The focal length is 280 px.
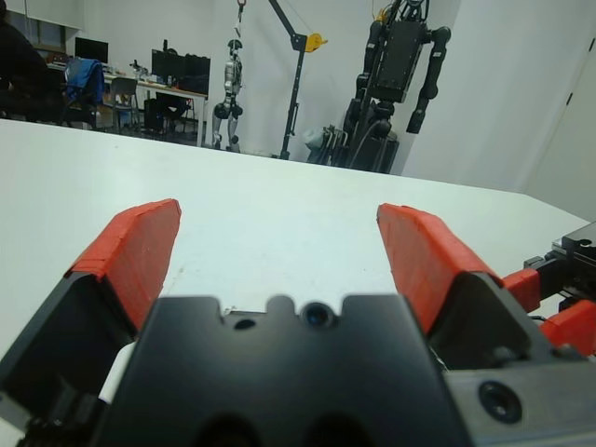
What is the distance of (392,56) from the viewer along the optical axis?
48.03 inches

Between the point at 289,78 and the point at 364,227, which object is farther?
the point at 289,78

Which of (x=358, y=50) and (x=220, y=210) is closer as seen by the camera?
(x=220, y=210)

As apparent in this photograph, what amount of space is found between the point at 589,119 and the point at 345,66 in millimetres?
1723

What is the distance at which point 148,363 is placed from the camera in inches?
1.87

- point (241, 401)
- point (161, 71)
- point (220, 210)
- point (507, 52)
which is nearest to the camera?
point (241, 401)

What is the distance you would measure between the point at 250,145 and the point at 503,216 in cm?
217.8

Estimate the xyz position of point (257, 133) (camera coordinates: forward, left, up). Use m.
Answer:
(2.365, 0.202, 0.857)

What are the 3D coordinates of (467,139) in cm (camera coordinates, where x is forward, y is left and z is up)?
(204.9, -136.2, 70.4)

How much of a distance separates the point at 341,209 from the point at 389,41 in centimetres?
122.3

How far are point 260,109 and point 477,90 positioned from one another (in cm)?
156.6

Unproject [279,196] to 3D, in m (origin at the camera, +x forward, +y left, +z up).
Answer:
(0.385, 0.002, 0.054)

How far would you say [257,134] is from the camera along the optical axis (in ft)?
7.772

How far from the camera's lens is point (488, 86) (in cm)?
189.7

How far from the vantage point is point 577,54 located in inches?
71.14

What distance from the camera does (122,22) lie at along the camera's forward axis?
3.060m

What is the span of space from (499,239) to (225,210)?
1.160 ft

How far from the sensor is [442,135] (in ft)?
6.675

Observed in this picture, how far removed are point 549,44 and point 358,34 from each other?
1277 mm

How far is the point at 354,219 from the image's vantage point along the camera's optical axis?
0.356m

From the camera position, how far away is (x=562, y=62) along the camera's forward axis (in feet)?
6.009

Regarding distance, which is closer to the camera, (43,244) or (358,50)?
(43,244)

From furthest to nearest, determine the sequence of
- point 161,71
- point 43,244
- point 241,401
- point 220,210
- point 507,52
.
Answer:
point 161,71 > point 507,52 > point 220,210 > point 43,244 > point 241,401
